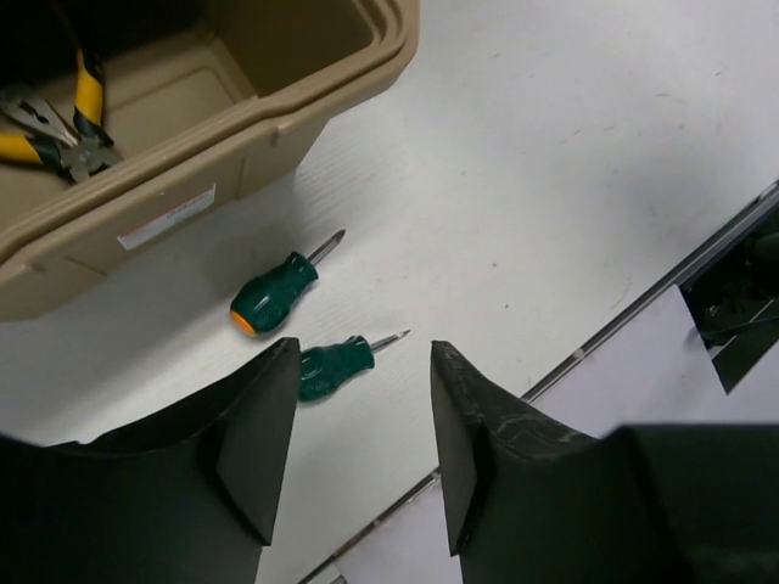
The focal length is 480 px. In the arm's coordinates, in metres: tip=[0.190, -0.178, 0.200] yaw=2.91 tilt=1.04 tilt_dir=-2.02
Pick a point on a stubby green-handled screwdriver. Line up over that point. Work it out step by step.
Stubby green-handled screwdriver: pixel (265, 298)
Where the gripper would land: (278, 352)
Offset right in the image ≈ -0.013 m
Offset up in the image ≈ 0.034 m
Image right, in the arm's axes = (cos(yaw), sin(yaw)) = (cos(2.91), sin(2.91)) = (-0.973, 0.230)
Image up, in the arm's axes = (-sin(yaw), cos(yaw)) = (-0.230, -0.973)
Move = offset right · image right + offset up · image up = -0.013 · (-0.973, 0.230) + 0.034 · (-0.230, -0.973) = (0.005, -0.036) m
Goal = tip + move = (0.190, -0.178) + (0.005, -0.036) = (0.195, -0.214) m
Length of the move = √(0.005² + (-0.036)²) = 0.036 m
Lined up to begin with (within 0.02 m)? 0.036 ≥ 0.02, so no
